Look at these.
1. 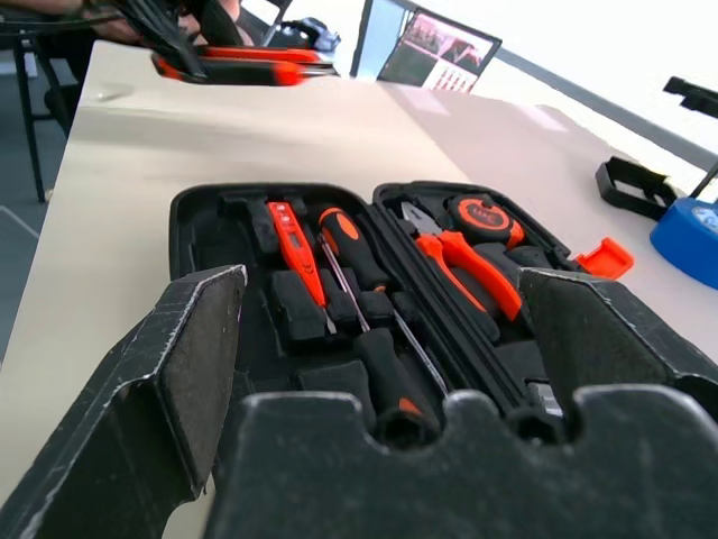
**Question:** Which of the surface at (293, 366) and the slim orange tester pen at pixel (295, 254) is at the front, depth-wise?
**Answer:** surface at (293, 366)

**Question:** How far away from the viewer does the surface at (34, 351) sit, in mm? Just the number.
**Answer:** 211

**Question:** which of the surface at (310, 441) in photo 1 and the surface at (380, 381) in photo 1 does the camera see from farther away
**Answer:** surface at (380, 381) in photo 1

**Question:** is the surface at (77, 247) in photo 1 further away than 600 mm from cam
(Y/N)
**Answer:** N

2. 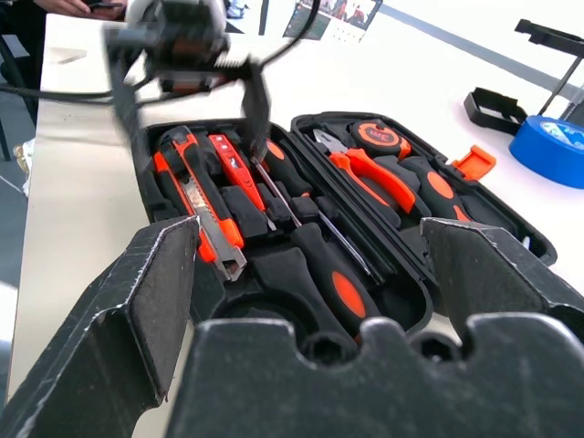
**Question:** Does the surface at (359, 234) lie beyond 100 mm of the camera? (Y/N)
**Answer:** Y

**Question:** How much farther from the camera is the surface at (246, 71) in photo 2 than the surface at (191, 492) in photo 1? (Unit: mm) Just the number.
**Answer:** 191

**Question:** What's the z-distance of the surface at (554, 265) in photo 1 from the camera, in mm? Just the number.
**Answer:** 339

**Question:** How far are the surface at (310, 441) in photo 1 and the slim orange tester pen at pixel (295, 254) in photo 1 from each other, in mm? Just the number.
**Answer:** 237

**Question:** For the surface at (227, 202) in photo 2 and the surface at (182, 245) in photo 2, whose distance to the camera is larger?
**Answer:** surface at (227, 202) in photo 2

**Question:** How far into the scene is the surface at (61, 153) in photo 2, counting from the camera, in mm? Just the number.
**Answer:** 296

